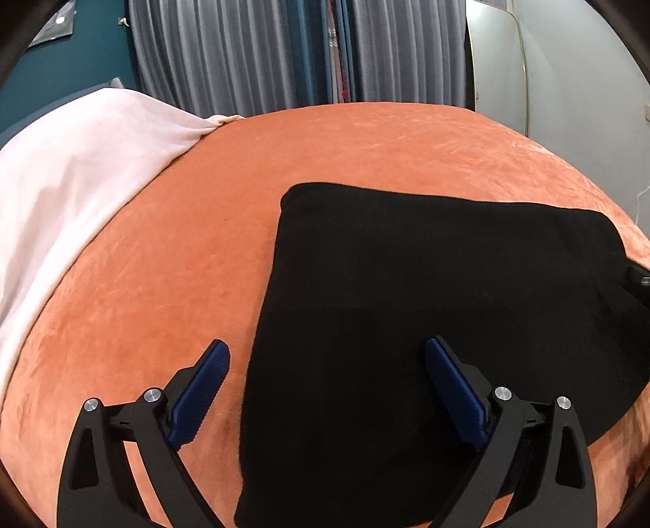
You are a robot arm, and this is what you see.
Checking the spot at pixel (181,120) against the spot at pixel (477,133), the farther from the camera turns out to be the spot at pixel (181,120).
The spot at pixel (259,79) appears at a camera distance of 1176 mm.
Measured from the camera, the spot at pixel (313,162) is 352 mm away.
